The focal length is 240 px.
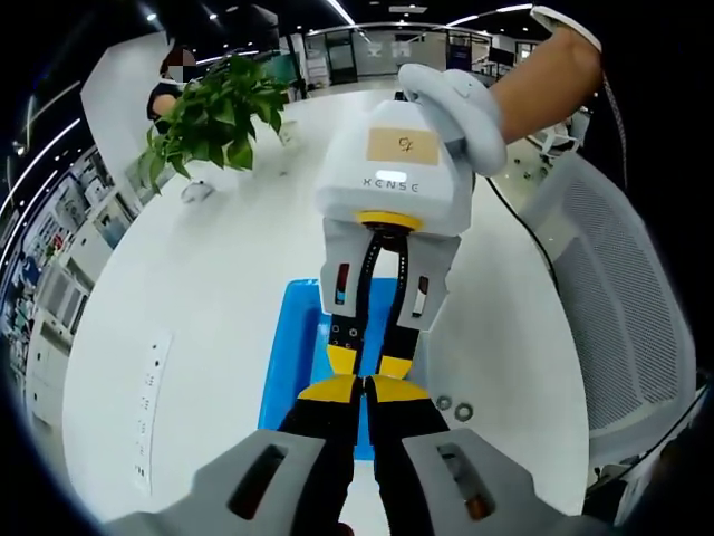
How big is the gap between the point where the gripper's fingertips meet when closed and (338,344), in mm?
43

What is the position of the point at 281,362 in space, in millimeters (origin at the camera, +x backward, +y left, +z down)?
(-200, 75, 87)

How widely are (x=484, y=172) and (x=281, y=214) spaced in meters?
0.386

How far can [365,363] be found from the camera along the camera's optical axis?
23.0cm

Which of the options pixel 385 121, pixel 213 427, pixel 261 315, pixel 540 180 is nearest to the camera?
pixel 385 121

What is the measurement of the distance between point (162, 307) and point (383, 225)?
1.410 feet

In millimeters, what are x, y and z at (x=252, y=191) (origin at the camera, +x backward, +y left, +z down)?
(-490, 256, -182)

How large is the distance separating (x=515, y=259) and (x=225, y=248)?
1.570ft

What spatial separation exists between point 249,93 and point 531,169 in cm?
250.2

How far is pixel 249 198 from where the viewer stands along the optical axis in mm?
472

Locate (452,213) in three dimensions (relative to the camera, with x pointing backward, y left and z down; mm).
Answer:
(-79, -33, -20)

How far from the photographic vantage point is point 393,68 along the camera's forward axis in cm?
390.3

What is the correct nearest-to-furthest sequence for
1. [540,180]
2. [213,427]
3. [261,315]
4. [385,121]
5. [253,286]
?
[385,121], [213,427], [261,315], [253,286], [540,180]

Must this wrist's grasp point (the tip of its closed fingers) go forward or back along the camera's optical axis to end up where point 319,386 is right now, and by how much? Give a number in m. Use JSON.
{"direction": "back", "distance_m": 0.022}

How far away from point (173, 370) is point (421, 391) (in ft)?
1.113

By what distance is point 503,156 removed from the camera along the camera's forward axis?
7.5 centimetres

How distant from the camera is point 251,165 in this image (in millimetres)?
430

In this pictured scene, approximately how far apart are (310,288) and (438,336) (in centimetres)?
14.9

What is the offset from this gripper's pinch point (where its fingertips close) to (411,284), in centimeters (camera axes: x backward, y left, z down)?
(-2.9, -2.7, -4.9)

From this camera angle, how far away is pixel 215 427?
0.617 feet

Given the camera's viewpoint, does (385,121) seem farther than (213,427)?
No

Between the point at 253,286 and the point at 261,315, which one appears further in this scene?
the point at 253,286

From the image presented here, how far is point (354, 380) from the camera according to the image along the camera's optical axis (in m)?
0.112

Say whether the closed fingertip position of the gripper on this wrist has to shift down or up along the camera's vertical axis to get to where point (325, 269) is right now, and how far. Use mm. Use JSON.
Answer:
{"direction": "up", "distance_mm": 58}

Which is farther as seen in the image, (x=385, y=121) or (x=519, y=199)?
(x=519, y=199)

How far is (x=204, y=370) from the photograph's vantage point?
23.5 centimetres

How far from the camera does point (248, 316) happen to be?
28.2 centimetres
